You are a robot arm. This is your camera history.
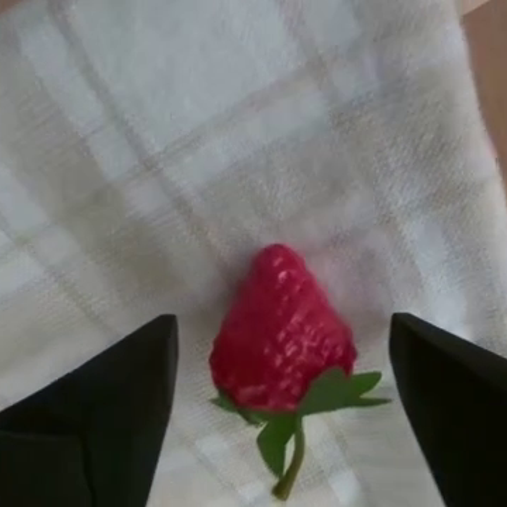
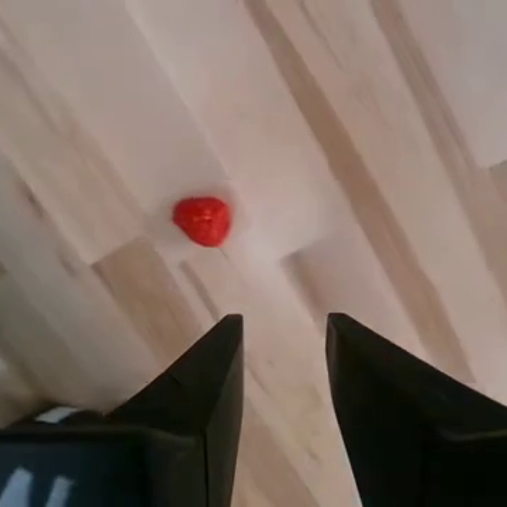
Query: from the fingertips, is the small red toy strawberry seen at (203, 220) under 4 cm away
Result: no
